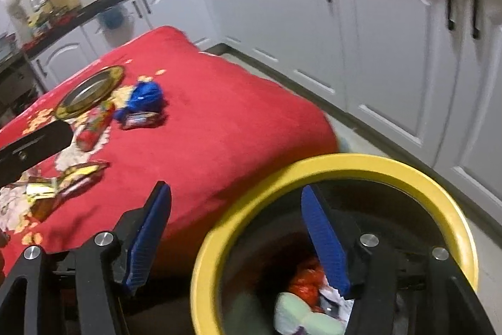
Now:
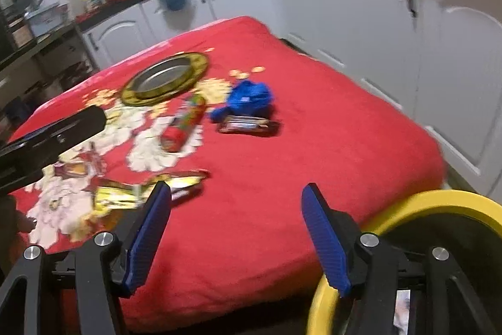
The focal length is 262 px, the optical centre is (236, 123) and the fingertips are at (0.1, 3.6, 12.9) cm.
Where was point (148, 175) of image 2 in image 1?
[65, 170]
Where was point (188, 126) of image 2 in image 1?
[98, 128]
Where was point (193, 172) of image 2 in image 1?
[94, 162]
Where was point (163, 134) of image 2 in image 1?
[78, 137]
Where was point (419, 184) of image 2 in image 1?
[296, 150]
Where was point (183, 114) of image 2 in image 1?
[94, 119]
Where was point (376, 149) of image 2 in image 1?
[243, 123]
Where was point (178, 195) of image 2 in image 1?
[83, 182]
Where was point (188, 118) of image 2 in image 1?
[98, 121]
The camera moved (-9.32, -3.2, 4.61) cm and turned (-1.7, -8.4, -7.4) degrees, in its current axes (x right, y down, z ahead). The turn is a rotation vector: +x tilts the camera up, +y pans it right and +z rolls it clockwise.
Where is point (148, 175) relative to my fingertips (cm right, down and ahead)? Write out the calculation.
Same point in image 1: (65, 170)
Lens distortion: too large to triangulate
Depth ≈ 30.8 cm
Right of the camera ≈ -11.0 cm
Down from the camera ≈ 6.5 cm
Offset = (right, down, depth) - fingertips = (-11.0, 6.5, 30.8) - (0.1, 3.6, 12.9) = (-11.1, 2.9, 17.9) cm
Would the fingertips close on that exact spot? no
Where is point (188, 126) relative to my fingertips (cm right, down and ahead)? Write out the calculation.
Same point in image 1: (98, 128)
Lens distortion: too large to triangulate
Depth ≈ 34.8 cm
Right of the camera = (x - centre x) · depth / focal length = (188 - 236) · 34.8 / 262 = -6.4 cm
Down from the camera = (y - centre y) · depth / focal length = (126 - 123) · 34.8 / 262 = 0.4 cm
Offset = (right, down, depth) - fingertips = (-6.4, 0.4, 34.8) - (0.1, 3.6, 12.9) = (-6.5, -3.2, 21.9) cm
Would the fingertips close on that exact spot? no
